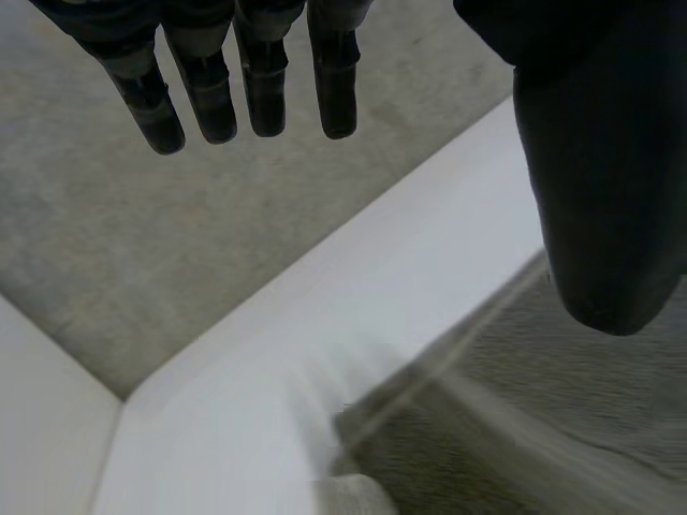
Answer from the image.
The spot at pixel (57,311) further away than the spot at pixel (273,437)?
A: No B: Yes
B
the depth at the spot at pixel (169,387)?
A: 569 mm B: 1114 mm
A
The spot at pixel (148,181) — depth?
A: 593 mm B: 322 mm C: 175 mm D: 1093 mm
A
